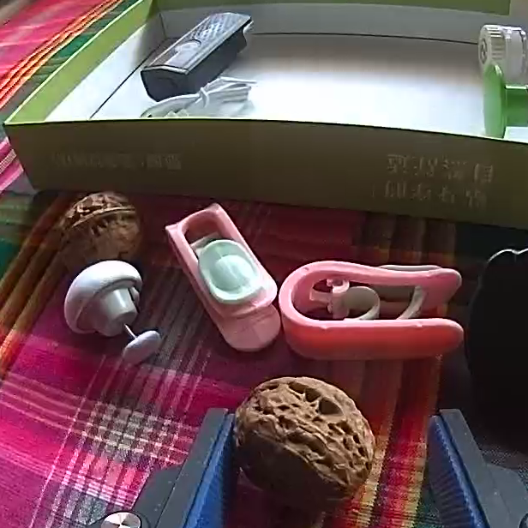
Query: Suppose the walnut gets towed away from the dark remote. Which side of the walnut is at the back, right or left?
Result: left
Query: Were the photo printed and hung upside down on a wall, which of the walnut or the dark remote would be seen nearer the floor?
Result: the dark remote
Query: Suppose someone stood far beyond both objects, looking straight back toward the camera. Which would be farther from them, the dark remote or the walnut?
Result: the walnut
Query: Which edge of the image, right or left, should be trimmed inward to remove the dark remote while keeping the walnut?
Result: left
